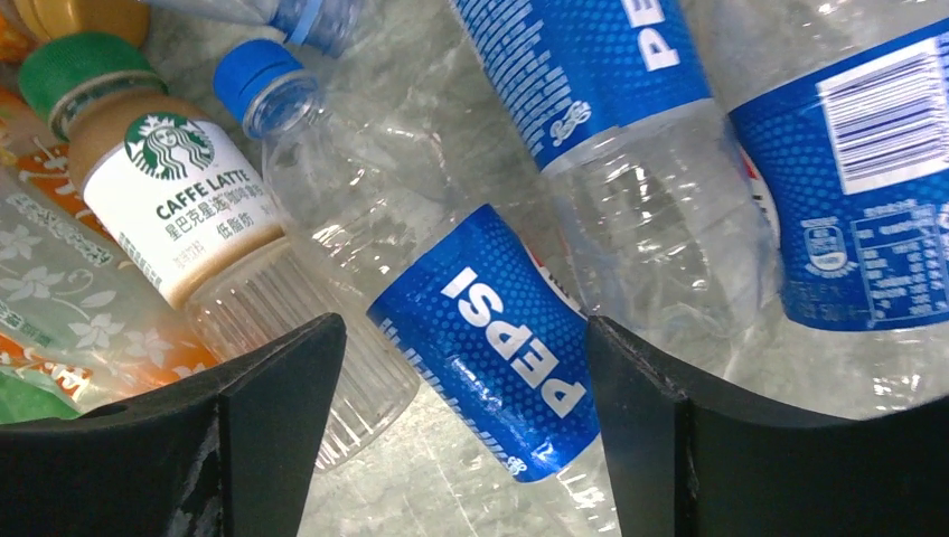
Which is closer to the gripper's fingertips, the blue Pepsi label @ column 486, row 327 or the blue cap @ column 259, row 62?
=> the blue Pepsi label
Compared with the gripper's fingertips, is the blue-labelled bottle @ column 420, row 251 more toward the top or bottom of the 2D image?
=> top
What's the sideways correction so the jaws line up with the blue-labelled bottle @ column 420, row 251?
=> 0.014 m left
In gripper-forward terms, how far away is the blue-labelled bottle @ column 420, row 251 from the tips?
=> approximately 0.021 m
